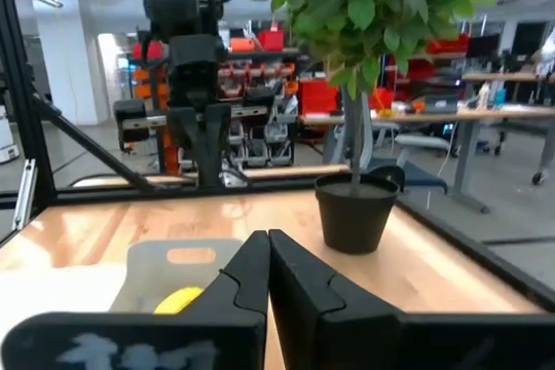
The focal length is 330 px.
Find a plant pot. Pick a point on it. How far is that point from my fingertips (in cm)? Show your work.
Where the fingertips would meet: pixel (266, 243), depth: about 10.9 cm
Plant pot: pixel (354, 214), depth: about 45.7 cm
Ahead = object depth - fingertip depth = 45.7 - 10.9 = 34.8 cm
Right of the fingertips: about 15.5 cm
Down from the fingertips: about 1.9 cm
Straight-line distance = sqrt(ahead^2 + right^2 + down^2) = sqrt(34.8^2 + 15.5^2 + 1.9^2) = 38.1 cm
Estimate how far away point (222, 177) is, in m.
0.768
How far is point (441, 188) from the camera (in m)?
1.850
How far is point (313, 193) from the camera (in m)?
0.737
